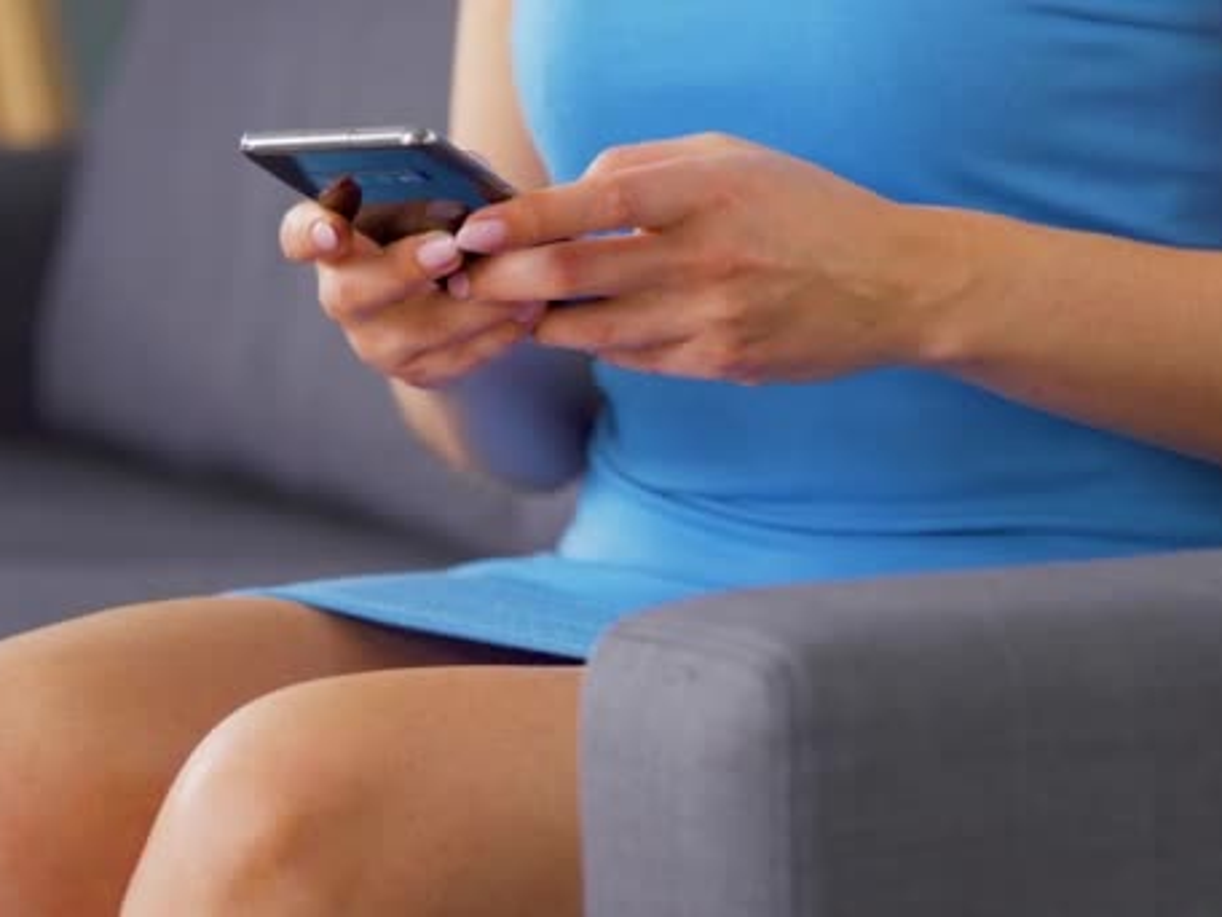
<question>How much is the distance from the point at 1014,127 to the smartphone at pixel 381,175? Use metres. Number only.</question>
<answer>0.27</answer>
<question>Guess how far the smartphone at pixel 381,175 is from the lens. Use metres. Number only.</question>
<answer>1.55</answer>
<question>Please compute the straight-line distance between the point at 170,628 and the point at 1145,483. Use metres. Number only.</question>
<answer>0.37</answer>
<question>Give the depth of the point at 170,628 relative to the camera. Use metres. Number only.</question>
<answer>1.71</answer>
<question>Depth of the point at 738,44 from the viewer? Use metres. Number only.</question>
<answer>1.73</answer>
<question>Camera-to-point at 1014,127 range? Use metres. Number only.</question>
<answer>1.69</answer>
